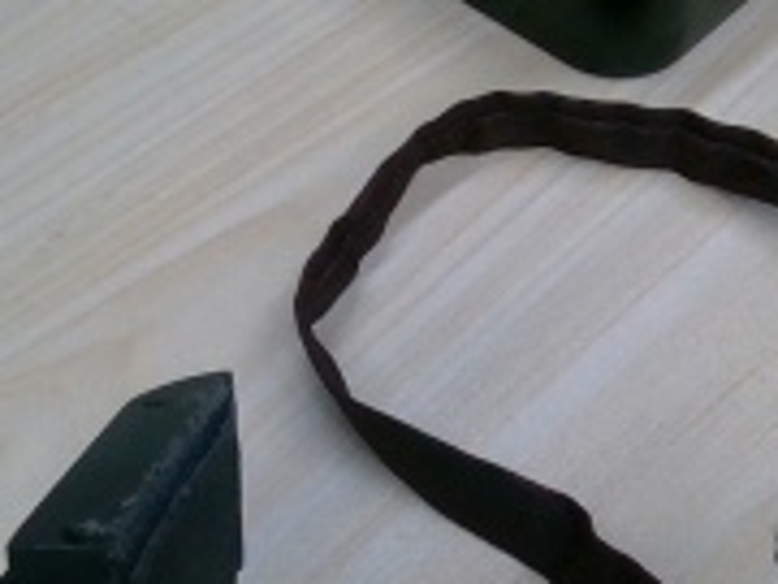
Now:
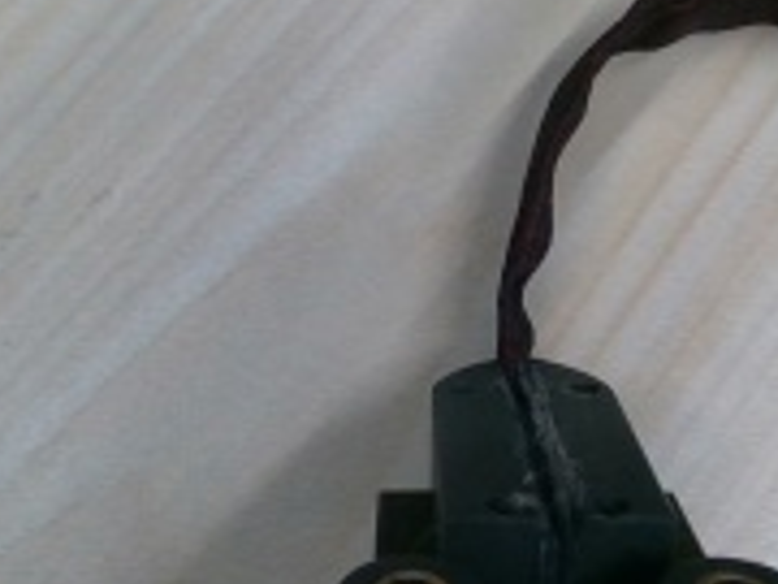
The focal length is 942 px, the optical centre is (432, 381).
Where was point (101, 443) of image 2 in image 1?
[103, 326]
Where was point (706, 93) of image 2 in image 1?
[504, 178]
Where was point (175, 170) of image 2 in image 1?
[186, 194]
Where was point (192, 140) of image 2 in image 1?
[199, 181]
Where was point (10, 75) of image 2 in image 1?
[108, 144]
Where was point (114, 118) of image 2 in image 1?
[159, 168]
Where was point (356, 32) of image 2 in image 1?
[305, 137]
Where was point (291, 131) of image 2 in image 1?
[257, 180]
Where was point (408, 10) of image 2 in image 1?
[337, 129]
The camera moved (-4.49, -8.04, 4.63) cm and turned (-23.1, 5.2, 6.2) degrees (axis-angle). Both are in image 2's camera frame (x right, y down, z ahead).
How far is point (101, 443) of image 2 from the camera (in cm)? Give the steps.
In image 1: (103, 326)
Lens distortion: small
Without the rotation = (103, 326) rotated by (23.1, -5.2, -6.2) degrees = (-67, -49)
Disparity in y = -49 - 443 = -492 px
Pixels from centre = -49 - 381 = -430 px
Depth = (focal length × move down - pixels from centre × move ahead) / disparity = (942 × (-8.04) - (-430) × 4.63) / (-492) = (-7573.68 - (-1990.9)) / (-492) = -5582.78 / (-492) = 11.3 cm
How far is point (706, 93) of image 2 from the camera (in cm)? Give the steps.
In image 1: (504, 178)
Lens distortion: small
Without the rotation = (504, 178) rotated by (23.1, -5.2, -6.2) degrees = (373, -287)
Disparity in y = -287 - 93 = -380 px
Pixels from centre = -287 - 381 = -668 px
Depth = (focal length × move down - pixels from centre × move ahead) / disparity = (942 × (-8.04) - (-668) × 4.63) / (-380) = (-7573.68 - (-3092.84)) / (-380) = -4480.84 / (-380) = 11.8 cm
